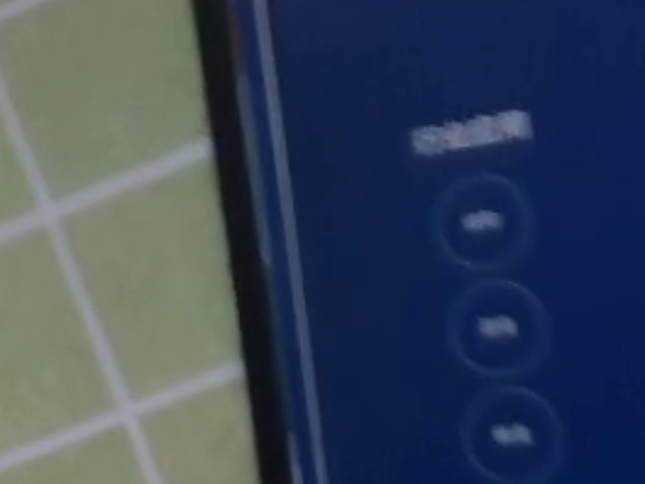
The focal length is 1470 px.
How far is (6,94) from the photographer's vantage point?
11.55 inches

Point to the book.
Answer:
(499, 64)

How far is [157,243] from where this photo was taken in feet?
0.94

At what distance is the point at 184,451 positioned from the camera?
278 mm

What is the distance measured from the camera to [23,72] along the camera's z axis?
0.29 m
